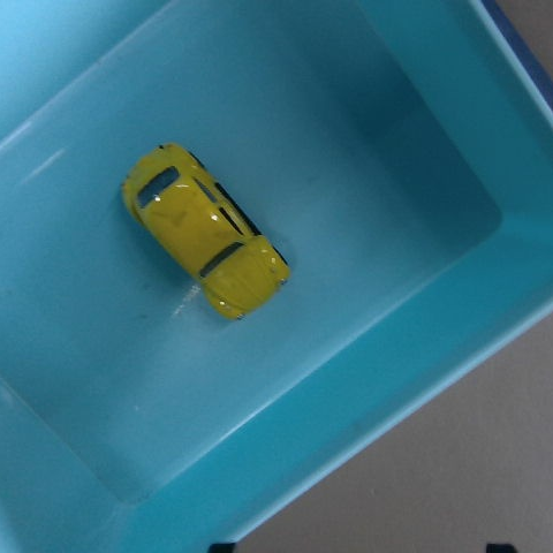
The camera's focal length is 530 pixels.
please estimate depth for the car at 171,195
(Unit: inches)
Somewhere near 10.9 in.
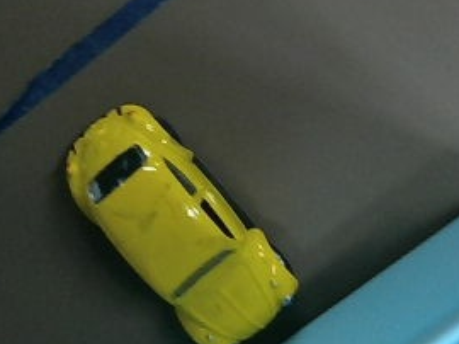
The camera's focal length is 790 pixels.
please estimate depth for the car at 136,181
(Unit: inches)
Somewhere near 11.6 in.
